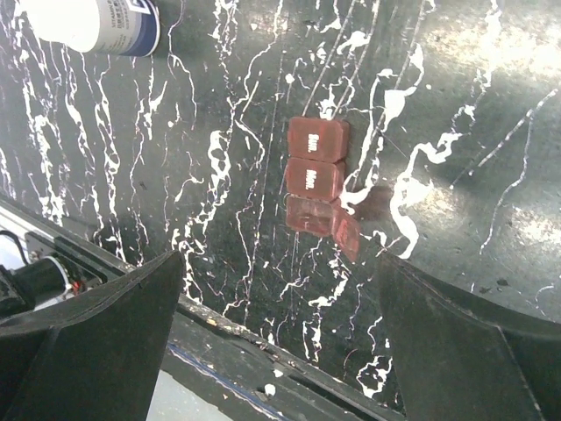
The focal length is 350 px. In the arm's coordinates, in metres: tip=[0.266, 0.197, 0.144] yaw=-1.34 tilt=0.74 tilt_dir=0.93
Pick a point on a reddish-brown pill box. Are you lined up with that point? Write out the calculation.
Reddish-brown pill box: pixel (316, 139)
Spot straight below the gripper: (367, 192)
Offset right in the image ≈ -0.031 m
Offset up in the image ≈ 0.039 m
Image right, in the arm's axes = (cos(yaw), sin(yaw)) = (cos(-1.34), sin(-1.34)) = (0.229, -0.973)
Image up, in the arm's axes = (-sin(yaw), cos(yaw)) = (0.973, 0.229)
Move = offset right × image right + offset up × image up = -0.031 × (0.229, -0.973) + 0.039 × (0.973, 0.229) = (0.031, 0.039) m
Target = tip + move = (0.266, 0.197) + (0.031, 0.039) = (0.297, 0.236) m
Length of the move = √(0.031² + 0.039²) = 0.050 m
Lined up (within 0.02 m)? 0.050 ≥ 0.02, so no
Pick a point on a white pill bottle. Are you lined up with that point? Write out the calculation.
White pill bottle: pixel (106, 26)
Spot straight below the gripper: (367, 192)
Offset right in the image ≈ -0.194 m
Offset up in the image ≈ 0.120 m
Image right, in the arm's axes = (cos(yaw), sin(yaw)) = (cos(-1.34), sin(-1.34)) = (0.229, -0.973)
Image up, in the arm's axes = (-sin(yaw), cos(yaw)) = (0.973, 0.229)
Move = offset right × image right + offset up × image up = -0.194 × (0.229, -0.973) + 0.120 × (0.973, 0.229) = (0.072, 0.216) m
Target = tip + move = (0.266, 0.197) + (0.072, 0.216) = (0.338, 0.413) m
Length of the move = √(0.072² + 0.216²) = 0.228 m
Lined up (within 0.02 m)? 0.228 ≥ 0.02, so no
